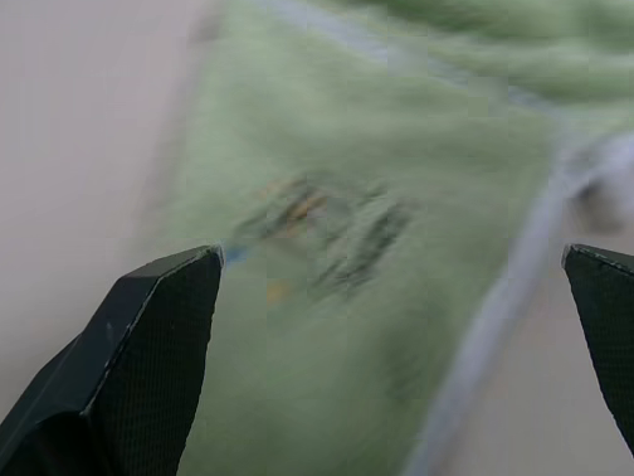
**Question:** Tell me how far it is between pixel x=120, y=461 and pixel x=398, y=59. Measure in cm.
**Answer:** Best guess: 20.7 centimetres.

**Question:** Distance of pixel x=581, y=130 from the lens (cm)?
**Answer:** About 18.4 centimetres from the camera.

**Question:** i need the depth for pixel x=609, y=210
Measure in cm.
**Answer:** The camera is 16.5 centimetres from pixel x=609, y=210.

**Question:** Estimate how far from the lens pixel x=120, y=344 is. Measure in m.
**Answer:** The depth is 0.065 metres.

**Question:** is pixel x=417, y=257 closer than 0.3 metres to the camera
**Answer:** yes

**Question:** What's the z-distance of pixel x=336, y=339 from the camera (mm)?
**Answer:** 143 millimetres from the camera.

